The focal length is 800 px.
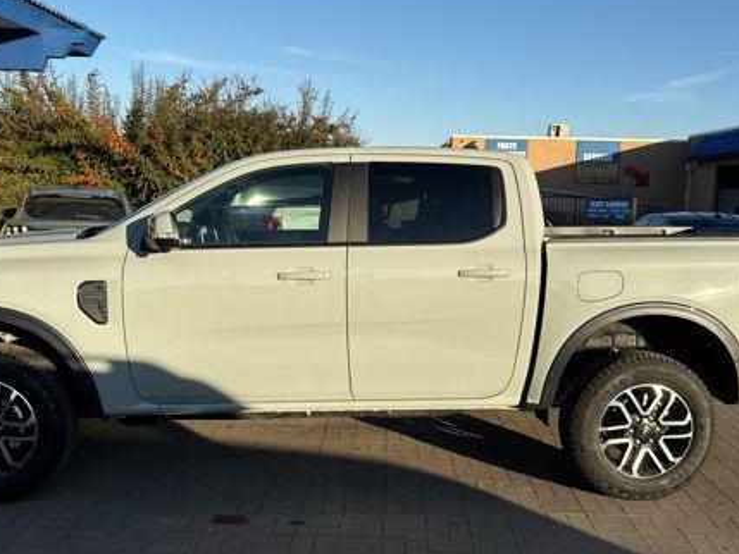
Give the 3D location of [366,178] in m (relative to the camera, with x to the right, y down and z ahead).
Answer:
(-0.02, -0.57, 4.65)

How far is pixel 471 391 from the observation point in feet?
15.1

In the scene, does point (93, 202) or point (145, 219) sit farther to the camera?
point (93, 202)

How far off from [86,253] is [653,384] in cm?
326

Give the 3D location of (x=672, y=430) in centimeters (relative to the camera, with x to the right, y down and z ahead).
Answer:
(174, 89, 461)

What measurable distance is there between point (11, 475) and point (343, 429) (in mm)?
2413

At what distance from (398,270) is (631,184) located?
38.5 meters

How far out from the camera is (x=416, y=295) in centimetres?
445

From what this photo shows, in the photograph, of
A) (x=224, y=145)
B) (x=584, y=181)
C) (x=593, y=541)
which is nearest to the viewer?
(x=593, y=541)

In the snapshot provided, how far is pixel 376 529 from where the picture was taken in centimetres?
416

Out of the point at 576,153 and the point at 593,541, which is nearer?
the point at 593,541

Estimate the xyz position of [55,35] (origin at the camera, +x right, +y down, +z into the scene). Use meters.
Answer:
(-5.44, -4.19, 14.08)

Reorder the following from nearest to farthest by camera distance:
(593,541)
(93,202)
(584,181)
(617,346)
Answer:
(593,541) < (617,346) < (93,202) < (584,181)

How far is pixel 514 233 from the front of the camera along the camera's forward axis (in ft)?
15.1

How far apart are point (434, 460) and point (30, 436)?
250cm

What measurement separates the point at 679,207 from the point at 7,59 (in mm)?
34008

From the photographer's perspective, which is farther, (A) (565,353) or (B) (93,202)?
(B) (93,202)

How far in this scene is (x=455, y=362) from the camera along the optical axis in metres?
4.54

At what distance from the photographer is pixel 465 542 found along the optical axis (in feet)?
13.2

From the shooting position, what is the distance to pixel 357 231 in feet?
14.9

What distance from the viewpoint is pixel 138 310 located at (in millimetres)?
4345

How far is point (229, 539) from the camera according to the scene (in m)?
4.01

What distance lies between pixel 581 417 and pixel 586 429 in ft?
0.25
